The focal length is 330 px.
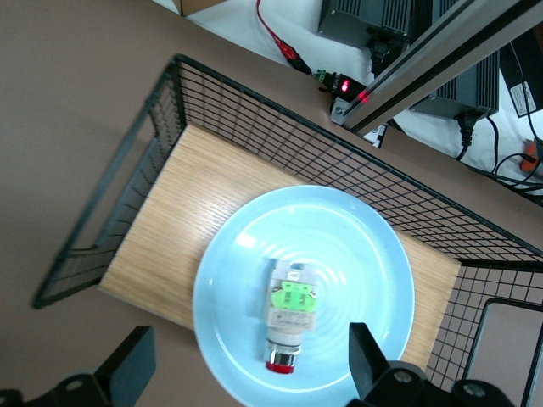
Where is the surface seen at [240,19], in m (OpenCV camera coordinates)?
(-0.049, -0.271, 0.471)

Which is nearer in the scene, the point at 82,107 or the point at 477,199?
the point at 82,107

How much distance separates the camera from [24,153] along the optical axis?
1.271 feet

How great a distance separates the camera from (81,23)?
1.358ft

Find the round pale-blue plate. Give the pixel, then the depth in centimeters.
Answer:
(237,263), 27.0 centimeters

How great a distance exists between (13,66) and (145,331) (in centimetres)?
42.5

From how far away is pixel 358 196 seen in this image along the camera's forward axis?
0.293m

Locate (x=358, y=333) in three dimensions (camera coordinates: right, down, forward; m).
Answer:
(0.035, 0.053, 0.136)

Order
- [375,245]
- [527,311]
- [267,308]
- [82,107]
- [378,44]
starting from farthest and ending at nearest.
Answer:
[527,311] > [378,44] > [82,107] > [375,245] > [267,308]

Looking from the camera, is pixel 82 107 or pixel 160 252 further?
pixel 82 107

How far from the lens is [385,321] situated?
0.293 meters

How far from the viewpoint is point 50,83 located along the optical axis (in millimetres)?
400

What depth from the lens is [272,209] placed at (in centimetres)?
27.6

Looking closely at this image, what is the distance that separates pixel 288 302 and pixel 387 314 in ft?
0.338

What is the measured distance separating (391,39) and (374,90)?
0.479 ft

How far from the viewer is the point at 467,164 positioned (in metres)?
0.523

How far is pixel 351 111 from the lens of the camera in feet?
1.470

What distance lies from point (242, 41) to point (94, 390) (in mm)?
470
